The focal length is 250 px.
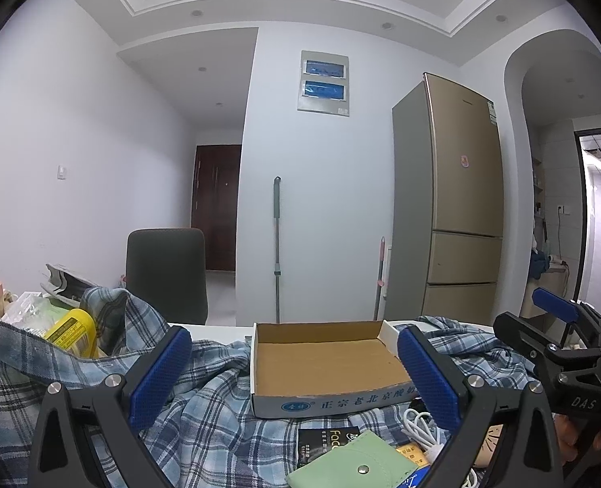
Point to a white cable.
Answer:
(421, 427)

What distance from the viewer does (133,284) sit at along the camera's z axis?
2.870 feet

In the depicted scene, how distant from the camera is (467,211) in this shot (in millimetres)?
1007

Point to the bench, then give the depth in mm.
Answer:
(215, 327), 471 mm

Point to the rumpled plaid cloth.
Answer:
(215,423)

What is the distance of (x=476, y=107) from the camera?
3.133 ft

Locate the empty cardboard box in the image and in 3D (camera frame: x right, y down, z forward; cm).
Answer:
(324, 363), at (3.8, 18.7, 35.8)

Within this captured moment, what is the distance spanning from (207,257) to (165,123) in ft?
7.628

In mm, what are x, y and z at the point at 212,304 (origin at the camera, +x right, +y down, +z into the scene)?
(-999, 687, 2646)

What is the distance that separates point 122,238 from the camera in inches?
76.50

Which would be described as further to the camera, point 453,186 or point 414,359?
point 453,186

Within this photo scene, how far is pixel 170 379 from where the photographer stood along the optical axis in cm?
7.8

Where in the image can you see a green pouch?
(356, 466)

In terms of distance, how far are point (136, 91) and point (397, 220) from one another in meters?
2.642

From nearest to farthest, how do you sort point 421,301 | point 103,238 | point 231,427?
1. point 231,427
2. point 421,301
3. point 103,238

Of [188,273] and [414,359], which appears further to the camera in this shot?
[188,273]

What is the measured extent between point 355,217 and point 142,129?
235.6cm

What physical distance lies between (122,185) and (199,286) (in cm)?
164.1

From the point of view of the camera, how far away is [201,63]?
179.5cm

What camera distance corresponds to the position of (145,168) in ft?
7.458

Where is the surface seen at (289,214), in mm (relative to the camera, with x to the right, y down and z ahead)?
(-66, -174, 1452)

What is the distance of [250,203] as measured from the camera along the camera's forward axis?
142.6cm
